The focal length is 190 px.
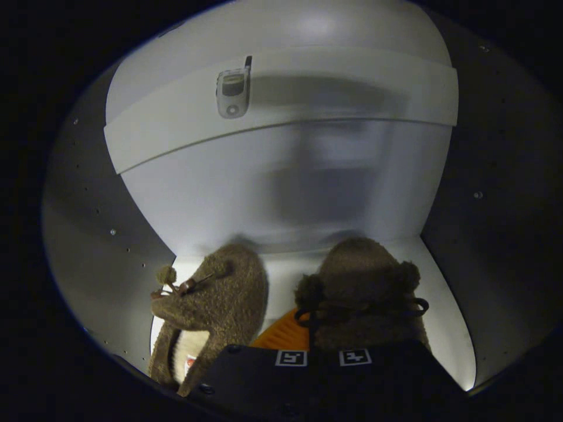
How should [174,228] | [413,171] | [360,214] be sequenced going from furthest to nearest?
[174,228]
[360,214]
[413,171]

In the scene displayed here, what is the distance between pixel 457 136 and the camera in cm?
9.3

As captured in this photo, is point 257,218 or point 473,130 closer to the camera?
point 473,130

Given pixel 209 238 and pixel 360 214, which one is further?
pixel 209 238

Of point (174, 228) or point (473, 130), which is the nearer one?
point (473, 130)

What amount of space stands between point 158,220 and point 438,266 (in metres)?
0.314

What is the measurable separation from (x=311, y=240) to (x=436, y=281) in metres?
0.142

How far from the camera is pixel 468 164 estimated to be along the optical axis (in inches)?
3.52

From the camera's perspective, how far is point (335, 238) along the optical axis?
193 mm

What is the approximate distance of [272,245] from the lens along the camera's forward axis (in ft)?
0.683

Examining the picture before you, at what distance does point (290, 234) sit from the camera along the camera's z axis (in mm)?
192

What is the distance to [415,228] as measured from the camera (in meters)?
0.176

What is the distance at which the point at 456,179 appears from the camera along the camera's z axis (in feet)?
0.356

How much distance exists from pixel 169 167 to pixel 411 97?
19.9 centimetres

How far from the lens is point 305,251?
8.38 inches

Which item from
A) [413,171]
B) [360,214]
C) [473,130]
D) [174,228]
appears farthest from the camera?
[174,228]

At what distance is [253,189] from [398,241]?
170 mm

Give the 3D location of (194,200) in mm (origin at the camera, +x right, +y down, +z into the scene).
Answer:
(-82, -12, 169)

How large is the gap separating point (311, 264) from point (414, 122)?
18.5cm

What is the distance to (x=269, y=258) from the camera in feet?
0.711

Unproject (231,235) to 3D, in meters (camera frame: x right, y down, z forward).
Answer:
(-0.054, 0.030, 0.201)

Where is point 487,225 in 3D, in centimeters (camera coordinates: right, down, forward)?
(14.2, 1.0, 7.5)

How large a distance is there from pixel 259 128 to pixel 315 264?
0.531 ft
